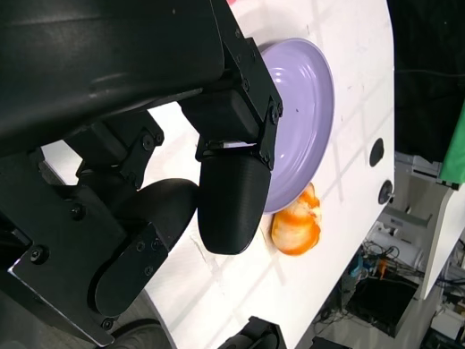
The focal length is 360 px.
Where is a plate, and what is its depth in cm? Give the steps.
Position in the image: (302, 108)
Edges: (297, 38), (299, 193)
Span in the image = sqrt((299 - 297)**2 + (193 - 38)**2) = 155 px
True span ~ 19.2 cm
Depth = focal length * true span / span in the image = 360 * 19.2 / 155 = 44.6 cm
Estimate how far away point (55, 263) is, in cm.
7.8
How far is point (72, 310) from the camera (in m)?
0.081
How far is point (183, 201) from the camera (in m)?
0.119
